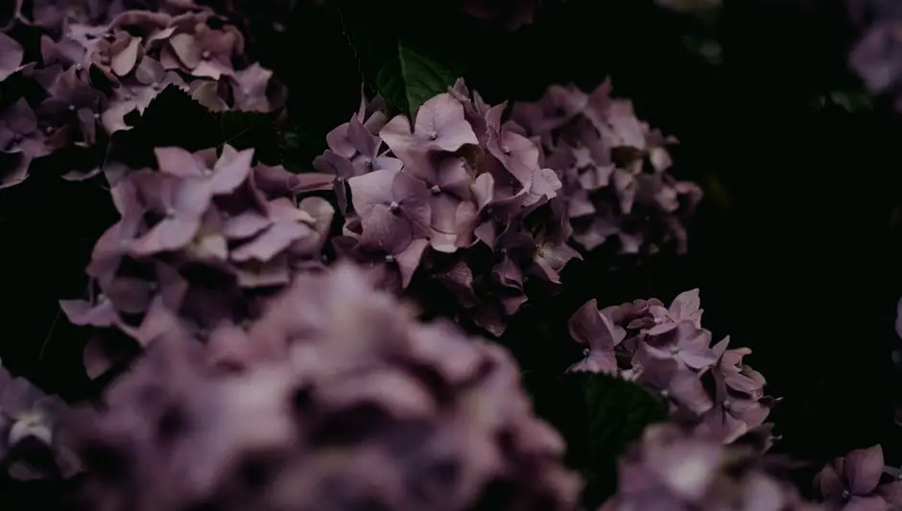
The estimated width of the dark green leaf located at (x=595, y=422) is 0.06 metres.
The longest measurement of the mauve petal located at (x=271, y=242) is around 0.04 metres.
